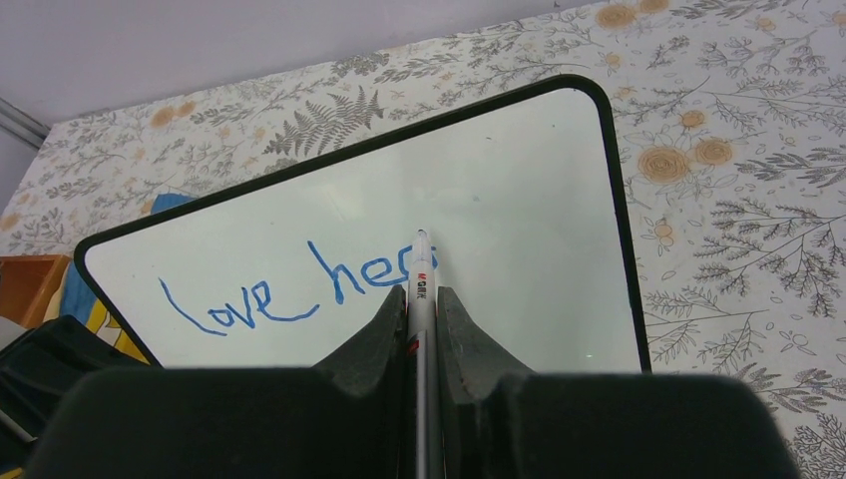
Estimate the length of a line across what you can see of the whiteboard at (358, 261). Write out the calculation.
True span ≈ 29.9 cm
Endpoints: (104, 300), (627, 220)
Apparent span = sqrt((627 - 104)^2 + (300 - 220)^2) = 529 px
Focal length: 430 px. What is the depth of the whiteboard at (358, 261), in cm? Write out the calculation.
Depth = focal length * true span / apparent span = 430 * 29.9 / 529 = 24.3 cm
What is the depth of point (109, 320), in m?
0.441
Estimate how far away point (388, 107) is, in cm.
49.8
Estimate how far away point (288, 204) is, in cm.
22.0
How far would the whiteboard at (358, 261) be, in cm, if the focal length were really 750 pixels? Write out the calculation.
Depth = focal length * true span / apparent span = 750 * 29.9 / 529 = 42.4 cm
